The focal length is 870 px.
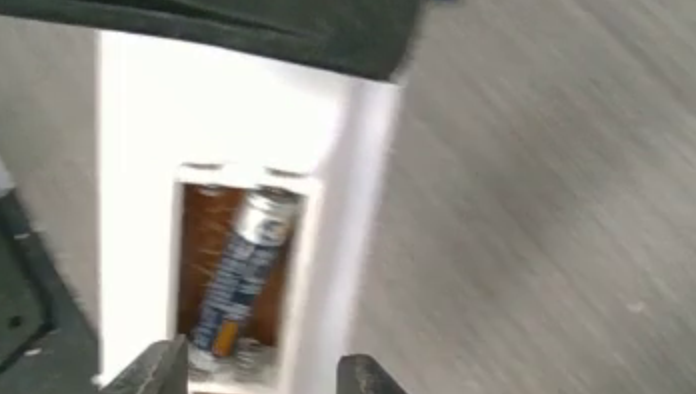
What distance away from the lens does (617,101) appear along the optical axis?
0.984 ft

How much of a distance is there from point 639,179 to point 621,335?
5.1 cm

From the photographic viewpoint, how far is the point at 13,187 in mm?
392

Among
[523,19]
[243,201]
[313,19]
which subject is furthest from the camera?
[523,19]

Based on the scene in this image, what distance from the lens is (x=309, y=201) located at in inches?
5.71

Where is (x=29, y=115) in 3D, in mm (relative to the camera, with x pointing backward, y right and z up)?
(-397, -149, 38)

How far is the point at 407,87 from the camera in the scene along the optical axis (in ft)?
1.080

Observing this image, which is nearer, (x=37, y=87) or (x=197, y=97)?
(x=197, y=97)

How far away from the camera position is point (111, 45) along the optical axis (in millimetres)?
133

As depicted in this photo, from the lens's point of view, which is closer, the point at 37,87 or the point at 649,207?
the point at 649,207

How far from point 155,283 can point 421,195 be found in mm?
178

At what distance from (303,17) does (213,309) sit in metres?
0.062

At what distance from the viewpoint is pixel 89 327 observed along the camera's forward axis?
36.0cm

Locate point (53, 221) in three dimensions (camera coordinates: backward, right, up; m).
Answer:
(-0.380, -0.133, -0.011)

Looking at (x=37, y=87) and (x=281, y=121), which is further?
(x=37, y=87)

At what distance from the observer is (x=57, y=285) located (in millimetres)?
370

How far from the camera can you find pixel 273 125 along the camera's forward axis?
0.451ft

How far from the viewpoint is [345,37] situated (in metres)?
0.120

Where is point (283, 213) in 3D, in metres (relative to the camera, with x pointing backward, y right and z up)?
(-0.147, -0.011, -0.003)

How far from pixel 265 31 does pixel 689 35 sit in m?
0.218

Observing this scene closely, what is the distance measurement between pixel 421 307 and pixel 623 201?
0.250 feet

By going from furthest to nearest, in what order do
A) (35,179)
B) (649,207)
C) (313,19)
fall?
(35,179) > (649,207) > (313,19)

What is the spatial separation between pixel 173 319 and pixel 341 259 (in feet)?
0.108
